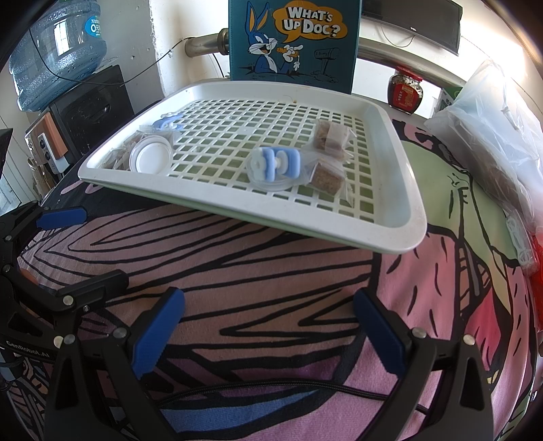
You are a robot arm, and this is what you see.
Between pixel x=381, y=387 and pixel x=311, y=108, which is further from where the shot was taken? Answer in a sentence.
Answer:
In terms of distance to the camera, between pixel x=311, y=108 and pixel x=381, y=387 the larger belongs to pixel x=311, y=108.
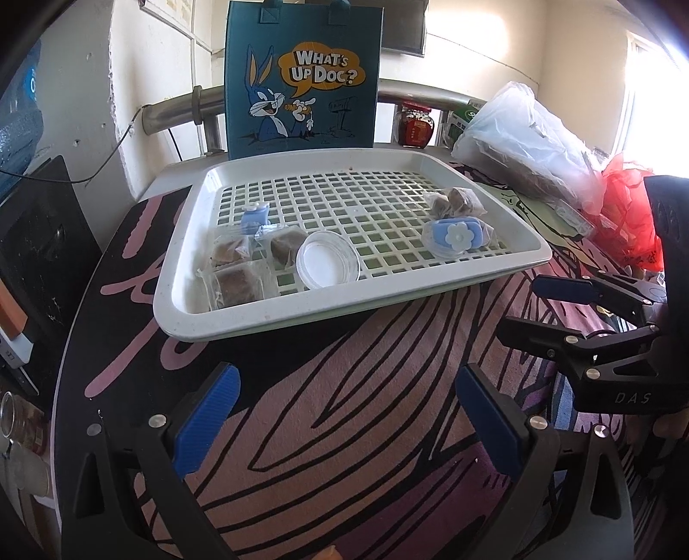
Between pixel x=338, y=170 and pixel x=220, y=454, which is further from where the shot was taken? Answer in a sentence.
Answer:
In terms of distance to the camera, between pixel x=220, y=454 and pixel x=338, y=170 the larger belongs to pixel x=338, y=170.
